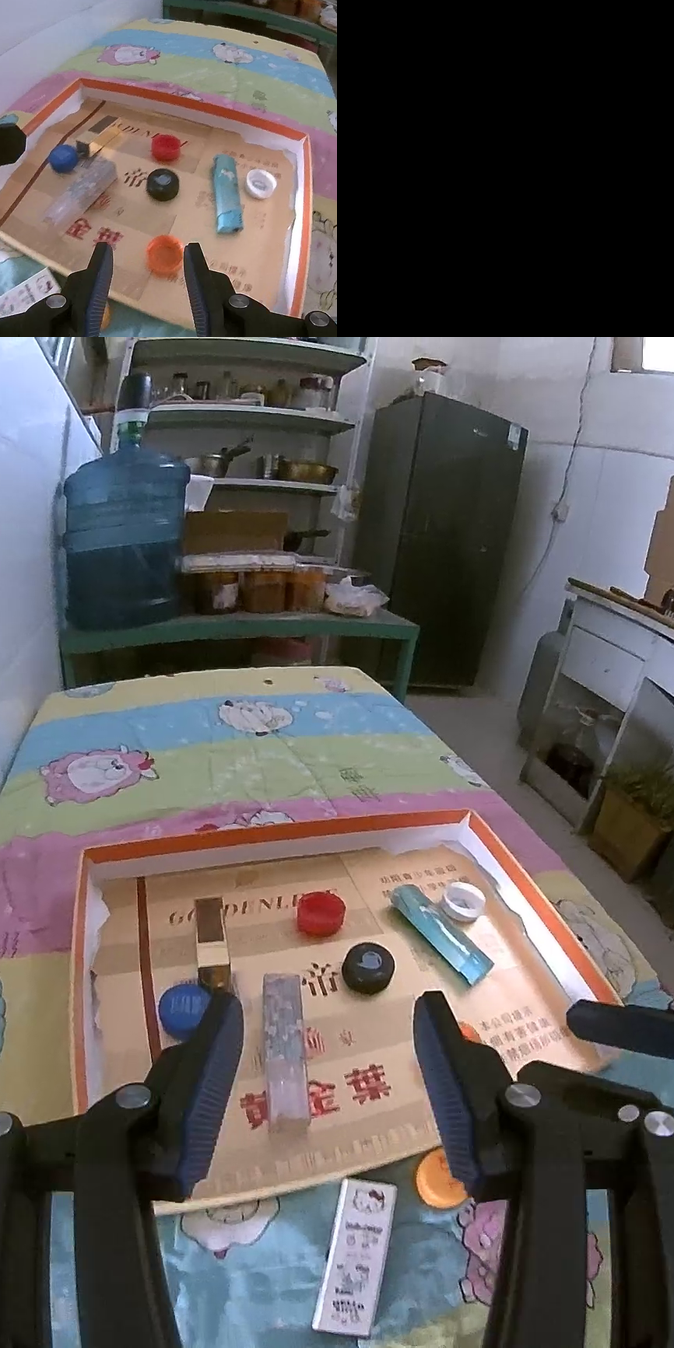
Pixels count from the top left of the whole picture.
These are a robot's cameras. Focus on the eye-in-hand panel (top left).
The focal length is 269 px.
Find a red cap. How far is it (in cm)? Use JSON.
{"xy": [167, 147], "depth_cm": 27.1}
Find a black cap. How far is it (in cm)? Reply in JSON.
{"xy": [163, 183], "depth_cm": 23.8}
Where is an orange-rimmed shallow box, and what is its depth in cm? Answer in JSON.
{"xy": [198, 167], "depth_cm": 26.8}
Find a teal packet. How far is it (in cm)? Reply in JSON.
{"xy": [225, 198], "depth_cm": 22.8}
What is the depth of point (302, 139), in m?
0.27
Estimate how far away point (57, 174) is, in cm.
26.2
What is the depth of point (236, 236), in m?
0.22
